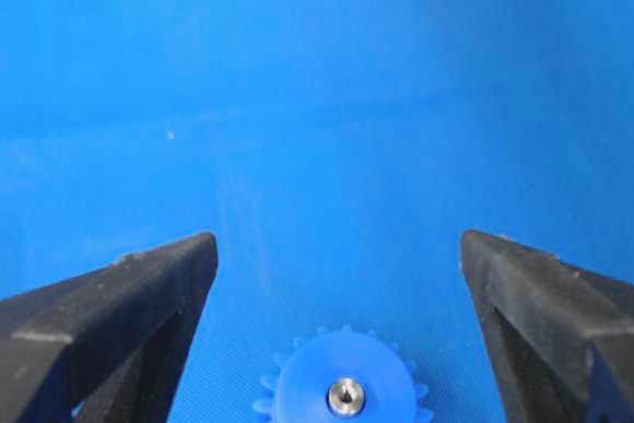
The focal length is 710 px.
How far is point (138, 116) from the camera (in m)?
0.349
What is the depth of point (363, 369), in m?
0.244
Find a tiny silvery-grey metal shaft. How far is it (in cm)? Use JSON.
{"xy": [347, 395], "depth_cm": 23.8}
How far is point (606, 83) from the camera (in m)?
0.379
